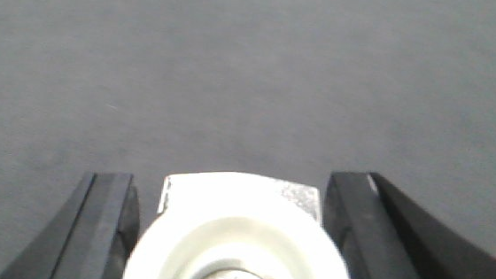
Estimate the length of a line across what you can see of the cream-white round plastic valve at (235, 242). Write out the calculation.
Real size ≈ 3.8 cm
Endpoints: (138, 242), (331, 242)
Size in pixels = 331 - 138 = 193 px
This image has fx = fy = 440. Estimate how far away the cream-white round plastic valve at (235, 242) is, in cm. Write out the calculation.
Depth = focal length * real size / size in pixels = 440 * 3.8 / 193 = 8.7 cm
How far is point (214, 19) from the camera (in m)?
0.56
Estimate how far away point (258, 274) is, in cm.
9.3
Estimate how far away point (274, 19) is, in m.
0.56
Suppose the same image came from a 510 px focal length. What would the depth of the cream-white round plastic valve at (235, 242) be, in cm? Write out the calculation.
Depth = focal length * real size / size in pixels = 510 * 3.8 / 193 = 10.0 cm
